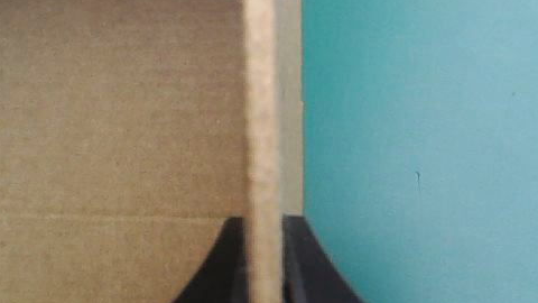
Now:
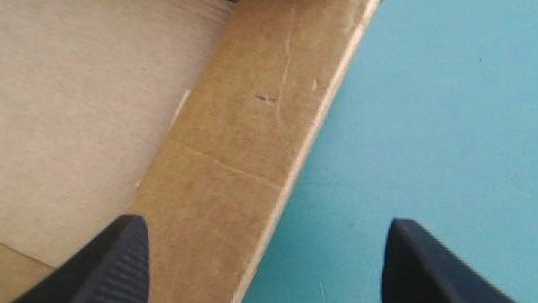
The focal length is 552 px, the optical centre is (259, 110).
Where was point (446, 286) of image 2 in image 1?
on the gripper
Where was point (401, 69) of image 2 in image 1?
[354, 180]
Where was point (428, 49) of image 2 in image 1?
[377, 166]
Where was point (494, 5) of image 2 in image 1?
[434, 132]
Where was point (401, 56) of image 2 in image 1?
[355, 170]
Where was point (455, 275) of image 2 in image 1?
on the gripper
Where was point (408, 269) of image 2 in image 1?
on the gripper
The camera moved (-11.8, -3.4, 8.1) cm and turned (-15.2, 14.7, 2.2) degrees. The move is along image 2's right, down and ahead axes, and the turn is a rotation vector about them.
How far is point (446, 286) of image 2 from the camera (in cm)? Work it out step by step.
Match in image 1: it moves with the camera, so can't triangulate
Depth by eye: about 9.0 cm
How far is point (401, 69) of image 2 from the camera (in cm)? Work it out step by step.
Match in image 1: (354, 180)
Lens distortion: small
With the camera's turn undone = (354, 180) rotated by (15.2, -14.7, -2.2) degrees = (210, 31)
Parallax in x = 210 - 401 = -191 px
Pixels from centre = 210 - 259 = -49 px
Depth = (focal length * move right - pixels from centre * move ahead) / parallax = (552 * (-11.8) - (-49) * 8.1) / (-191) = (-6513.6 - (-396.9)) / (-191) = -6116.7 / (-191) = 32.0 cm
